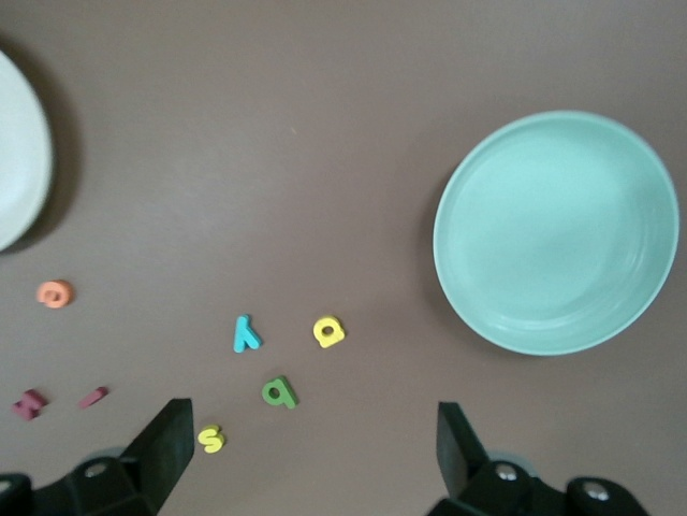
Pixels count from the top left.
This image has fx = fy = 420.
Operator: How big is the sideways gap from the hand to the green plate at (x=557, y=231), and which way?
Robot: Best guess: 19.6 centimeters right.
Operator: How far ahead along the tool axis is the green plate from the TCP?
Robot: 20.0 centimeters or so.
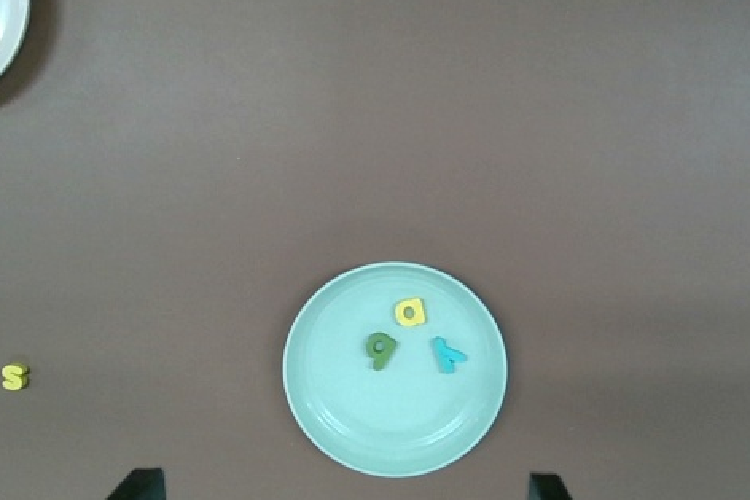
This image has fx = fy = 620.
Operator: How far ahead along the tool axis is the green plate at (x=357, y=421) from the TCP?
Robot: 39.8 centimeters or so.
